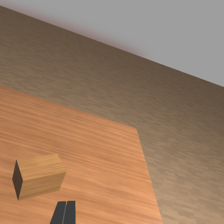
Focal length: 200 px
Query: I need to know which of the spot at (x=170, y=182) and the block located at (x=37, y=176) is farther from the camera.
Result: The spot at (x=170, y=182)
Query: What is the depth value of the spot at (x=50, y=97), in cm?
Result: 164.3 cm
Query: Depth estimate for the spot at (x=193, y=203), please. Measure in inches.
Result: 49.9 in
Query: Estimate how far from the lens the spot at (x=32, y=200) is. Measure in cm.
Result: 21.9 cm
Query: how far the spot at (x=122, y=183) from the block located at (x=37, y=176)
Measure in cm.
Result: 13.6 cm
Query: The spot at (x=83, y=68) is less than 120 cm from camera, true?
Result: Nope
